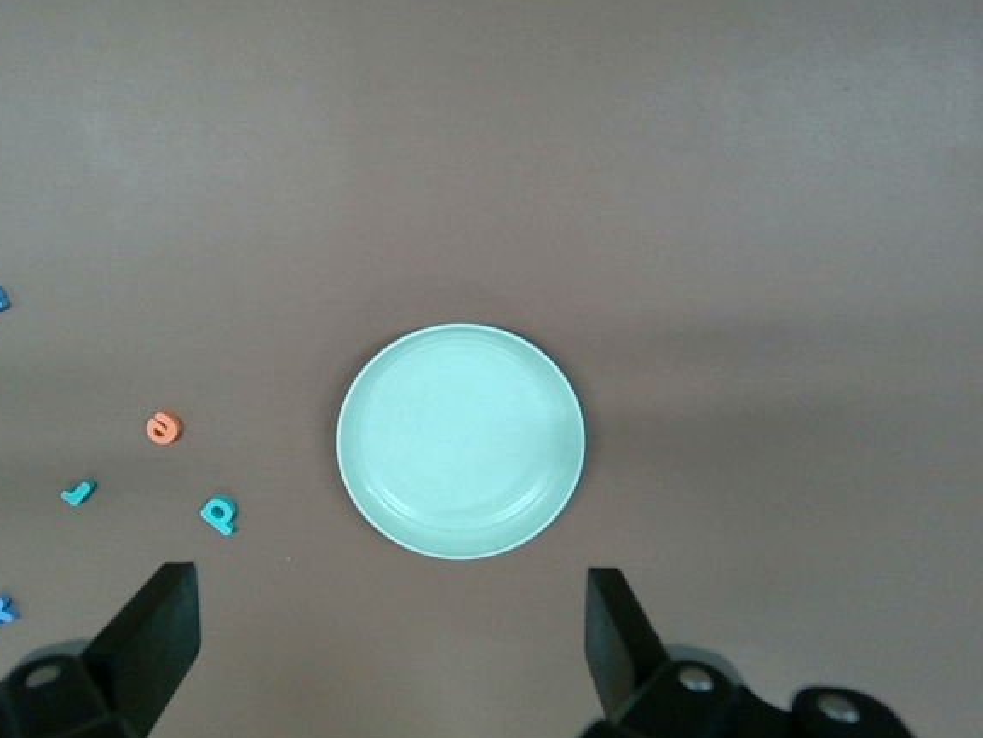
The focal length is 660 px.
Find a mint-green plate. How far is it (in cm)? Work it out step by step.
Location: (462, 432)
Edge pixels: (338, 441), (583, 441)
Apparent size = 583 − 338 = 245 px
True size ≈ 19.8 cm
Depth = focal length × true size / apparent size = 660 × 19.8 / 245 = 53.3 cm
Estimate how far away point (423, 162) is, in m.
0.510
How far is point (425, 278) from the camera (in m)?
0.527
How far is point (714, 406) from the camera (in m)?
0.546
